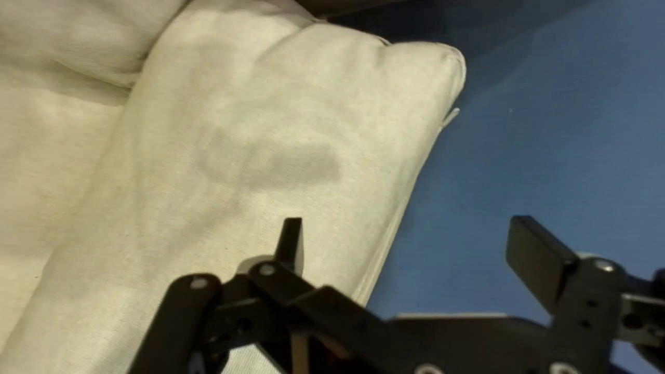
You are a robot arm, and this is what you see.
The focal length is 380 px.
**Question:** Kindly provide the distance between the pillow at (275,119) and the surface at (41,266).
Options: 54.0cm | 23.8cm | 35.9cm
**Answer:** 35.9cm

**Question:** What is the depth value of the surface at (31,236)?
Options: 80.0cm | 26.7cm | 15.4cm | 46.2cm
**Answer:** 46.2cm

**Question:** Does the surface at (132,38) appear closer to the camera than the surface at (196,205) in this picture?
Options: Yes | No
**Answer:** No

